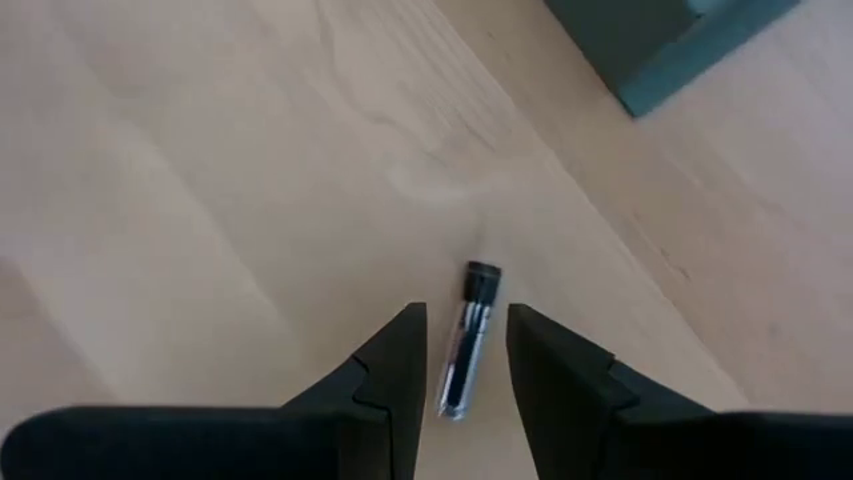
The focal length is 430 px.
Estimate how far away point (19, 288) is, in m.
0.11
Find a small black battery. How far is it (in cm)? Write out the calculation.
Position in the image: (469, 332)
Edge pixels: (451, 417), (485, 262)
Apparent size = √((485 − 451)² + (417 − 262)²) = 159 px
True size ≈ 4.3 cm
Distance from the camera = focal length × true size ÷ apparent size = 430 × 4.3 ÷ 159 = 11.6 cm
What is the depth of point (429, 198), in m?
0.12
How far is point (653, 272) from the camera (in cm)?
13.0
